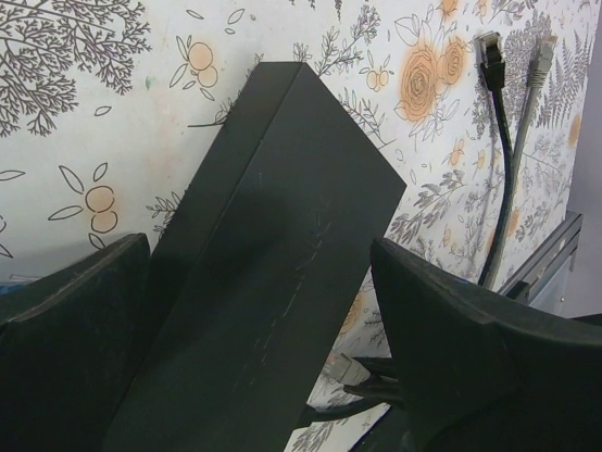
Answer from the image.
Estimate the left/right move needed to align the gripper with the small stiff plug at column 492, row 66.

6.3in right

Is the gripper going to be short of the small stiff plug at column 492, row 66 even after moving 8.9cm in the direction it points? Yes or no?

Yes

